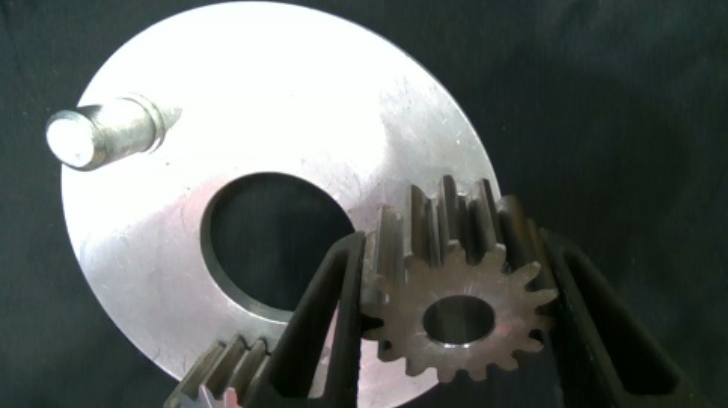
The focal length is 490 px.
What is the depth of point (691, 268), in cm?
14.9
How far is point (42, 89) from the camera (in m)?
0.14
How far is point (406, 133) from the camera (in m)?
0.14
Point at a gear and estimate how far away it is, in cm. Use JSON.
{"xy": [439, 300], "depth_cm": 10.6}
